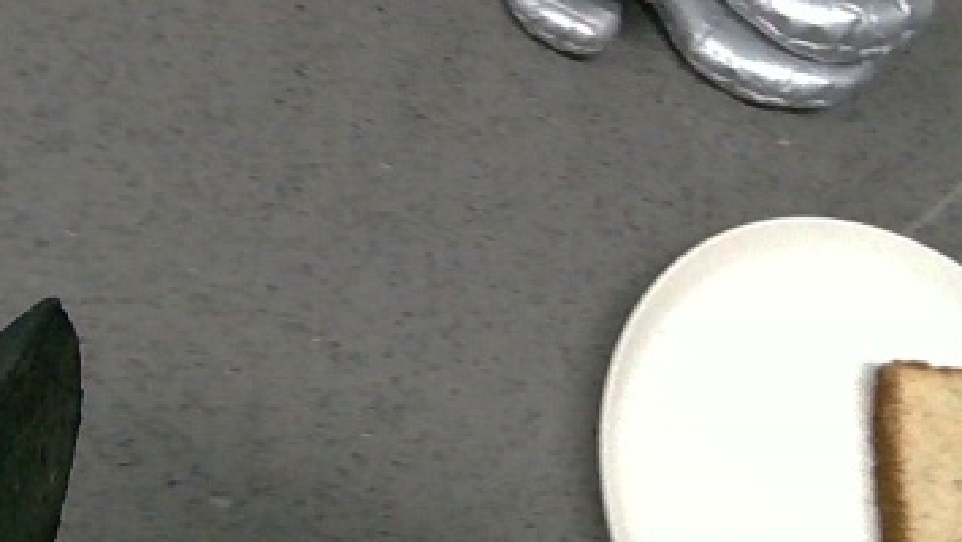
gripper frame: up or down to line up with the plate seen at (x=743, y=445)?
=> down
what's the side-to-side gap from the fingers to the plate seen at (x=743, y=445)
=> 9.3 cm to the right
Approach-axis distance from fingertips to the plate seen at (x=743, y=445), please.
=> roughly 16.5 cm
